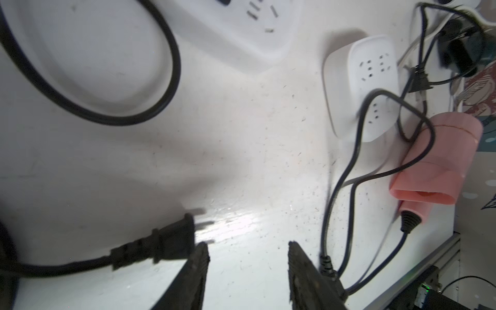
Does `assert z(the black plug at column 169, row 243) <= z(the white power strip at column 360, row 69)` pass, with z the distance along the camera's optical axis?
yes
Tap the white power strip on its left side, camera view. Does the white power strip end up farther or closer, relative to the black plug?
farther
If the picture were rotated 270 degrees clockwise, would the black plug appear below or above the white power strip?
below
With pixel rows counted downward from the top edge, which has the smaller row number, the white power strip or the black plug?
the white power strip
